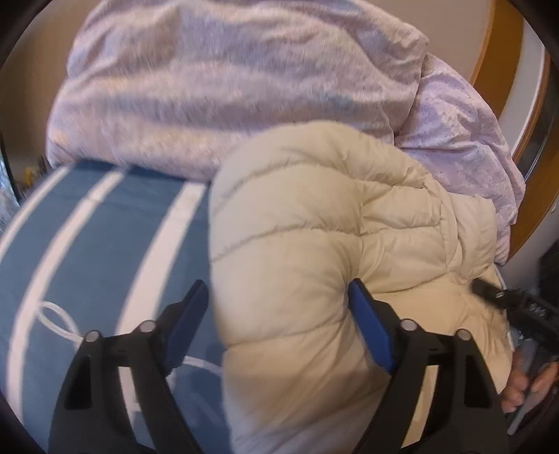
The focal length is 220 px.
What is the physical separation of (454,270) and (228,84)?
323 mm

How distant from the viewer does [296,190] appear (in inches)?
4.98

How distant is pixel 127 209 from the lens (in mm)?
207

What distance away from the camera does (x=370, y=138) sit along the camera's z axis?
16.4 centimetres

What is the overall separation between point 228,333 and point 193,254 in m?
0.11

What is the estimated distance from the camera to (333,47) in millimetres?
194

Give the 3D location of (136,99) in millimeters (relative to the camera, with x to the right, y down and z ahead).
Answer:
(-186, -167, 198)

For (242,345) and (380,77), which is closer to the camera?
(242,345)

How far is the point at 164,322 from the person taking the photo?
0.07m

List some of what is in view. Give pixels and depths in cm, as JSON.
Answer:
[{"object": "cream puffer jacket", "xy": [314, 251], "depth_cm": 11.0}, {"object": "pinkish duvet", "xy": [210, 87], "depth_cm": 21.4}, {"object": "blue sheet", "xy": [104, 244], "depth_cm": 16.7}]

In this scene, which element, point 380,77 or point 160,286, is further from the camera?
point 380,77

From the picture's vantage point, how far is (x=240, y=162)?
0.16m

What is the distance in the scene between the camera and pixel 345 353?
88 mm

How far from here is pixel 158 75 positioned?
0.646ft

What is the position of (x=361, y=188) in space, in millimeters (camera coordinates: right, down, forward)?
(60, -28, 146)

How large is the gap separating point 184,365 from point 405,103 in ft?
1.37

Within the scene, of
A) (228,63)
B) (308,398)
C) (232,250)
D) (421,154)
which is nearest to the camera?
(308,398)

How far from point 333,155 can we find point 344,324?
11.3 centimetres
